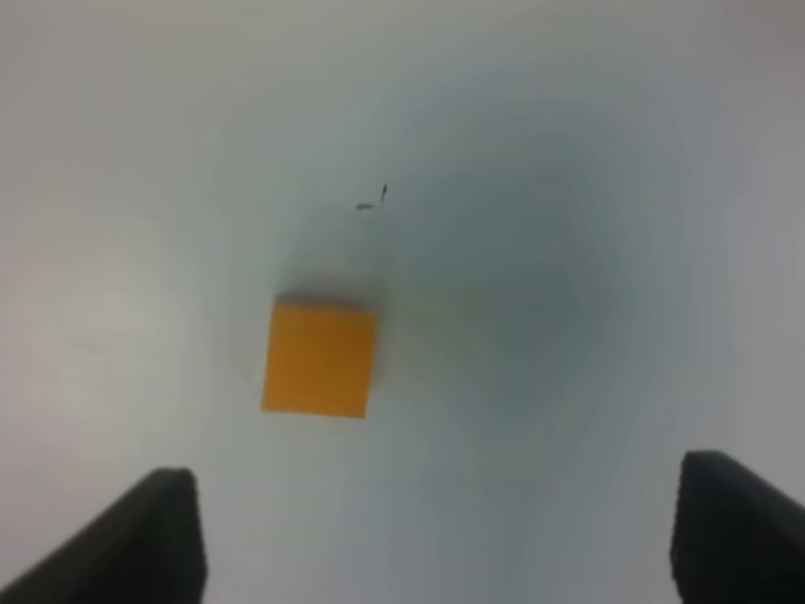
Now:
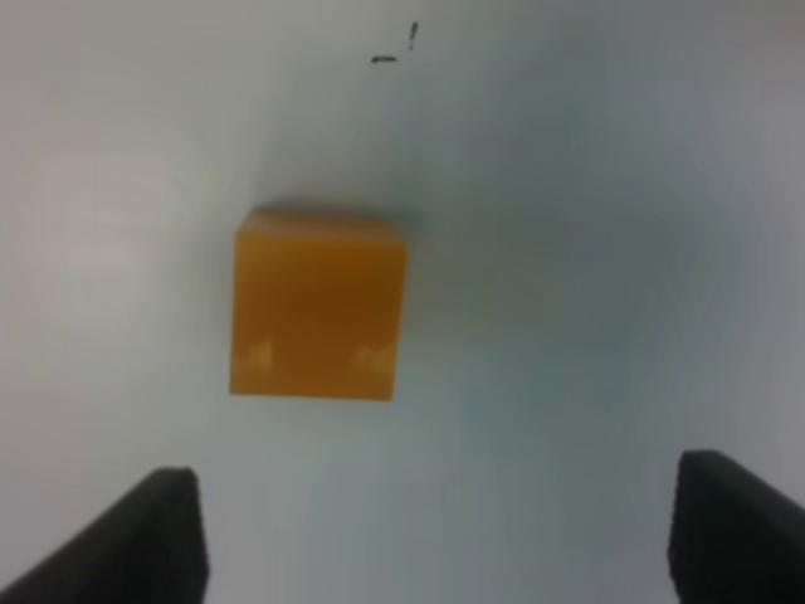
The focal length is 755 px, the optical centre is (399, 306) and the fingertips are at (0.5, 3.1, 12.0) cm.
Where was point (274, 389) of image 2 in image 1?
[291, 406]
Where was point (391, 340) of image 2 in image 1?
[366, 378]
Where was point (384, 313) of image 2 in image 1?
[362, 360]
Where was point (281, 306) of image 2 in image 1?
[298, 353]
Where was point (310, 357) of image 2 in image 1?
[314, 387]
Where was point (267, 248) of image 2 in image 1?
[292, 316]
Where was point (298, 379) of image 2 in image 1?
[307, 400]
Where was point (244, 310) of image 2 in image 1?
[275, 354]
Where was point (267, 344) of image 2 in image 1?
[288, 376]
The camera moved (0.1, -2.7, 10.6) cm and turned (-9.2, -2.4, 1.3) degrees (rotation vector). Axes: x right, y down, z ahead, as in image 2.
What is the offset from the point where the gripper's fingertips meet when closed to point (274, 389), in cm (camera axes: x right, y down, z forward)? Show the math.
In image 1: (291, 406)
Lens distortion: small
Without the rotation = (291, 406) rotated by (9.2, 2.4, -1.3) degrees = (325, 286)
Parallax in y = 286 - 389 = -103 px
Pixels from centre = 286 - 306 = -20 px
Depth = (focal length × move down - pixels from centre × move ahead) / parallax = (755 × (-2.7) - (-20) × 10.6) / (-103) = (-2038.5 - (-212)) / (-103) = -1826.5 / (-103) = 17.7 cm
Right of the camera = (x - centre x) × depth / focal length = (274 - 399) × 17.7 / 755 = -2.9 cm
Down from the camera = (y - centre y) × depth / focal length = (389 - 306) × 17.7 / 755 = 1.9 cm
Offset = (right, down, depth) - fingertips = (-2.9, 1.9, 17.7) - (0.5, 3.1, 12.0) = (-3.4, -1.2, 5.7) cm
Between the fingers? no
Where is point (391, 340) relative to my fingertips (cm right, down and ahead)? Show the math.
In image 1: (366, 378)
Lens distortion: small
Without the rotation = (366, 378) rotated by (9.2, 2.4, -1.3) degrees = (398, 257)
Parallax in y = 257 - 340 = -83 px
Pixels from centre = 257 - 306 = -49 px
Depth = (focal length × move down - pixels from centre × move ahead) / parallax = (755 × (-2.7) - (-49) × 10.6) / (-83) = (-2038.5 - (-519.4)) / (-83) = -1519.1 / (-83) = 18.3 cm
Right of the camera = (x - centre x) × depth / focal length = (391 - 399) × 18.3 / 755 = -0.2 cm
Down from the camera = (y - centre y) × depth / focal length = (340 - 306) × 18.3 / 755 = 0.8 cm
Offset = (right, down, depth) - fingertips = (-0.2, 0.8, 18.3) - (0.5, 3.1, 12.0) = (-0.7, -2.3, 6.3) cm
Between the fingers? no
